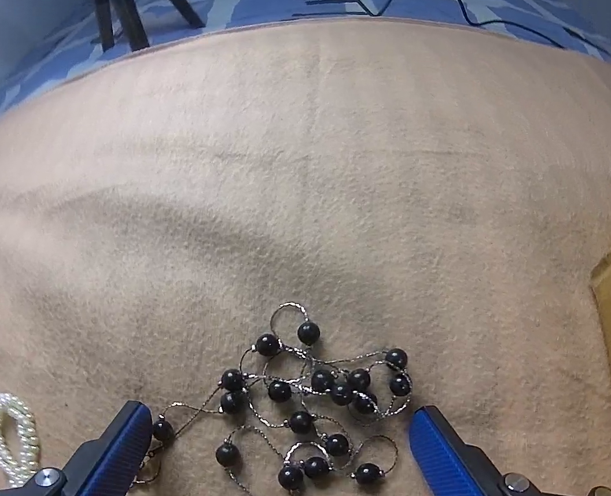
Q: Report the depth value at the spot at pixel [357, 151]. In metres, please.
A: 0.162 metres.
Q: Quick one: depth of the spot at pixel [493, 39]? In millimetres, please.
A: 225 millimetres.
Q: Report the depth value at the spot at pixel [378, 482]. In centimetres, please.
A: 9.2 centimetres.
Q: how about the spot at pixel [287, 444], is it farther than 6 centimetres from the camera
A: Yes.
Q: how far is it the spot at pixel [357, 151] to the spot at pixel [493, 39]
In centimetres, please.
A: 19.5 centimetres.
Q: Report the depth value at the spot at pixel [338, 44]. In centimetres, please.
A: 21.6 centimetres.
